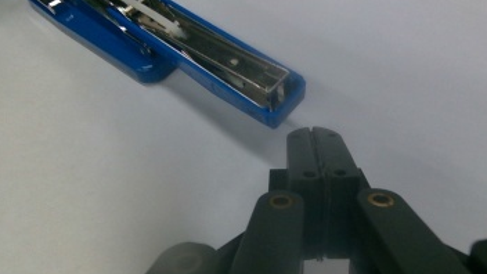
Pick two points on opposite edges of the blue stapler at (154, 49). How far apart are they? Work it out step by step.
Actual span ~ 4.7 cm
Opposite edges: (137, 80), (180, 6)
Apparent span = sqrt((180 - 137)**2 + (80 - 6)**2) = 86 px
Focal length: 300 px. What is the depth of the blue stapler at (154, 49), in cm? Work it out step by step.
Distance = focal length * actual span / apparent span = 300 * 4.7 / 86 = 16.4 cm
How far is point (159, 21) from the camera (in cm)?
15.1
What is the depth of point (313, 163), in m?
0.087
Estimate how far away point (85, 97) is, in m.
0.168
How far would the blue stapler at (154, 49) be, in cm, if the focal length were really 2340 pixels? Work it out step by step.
Distance = focal length * actual span / apparent span = 2340 * 4.7 / 86 = 127.9 cm
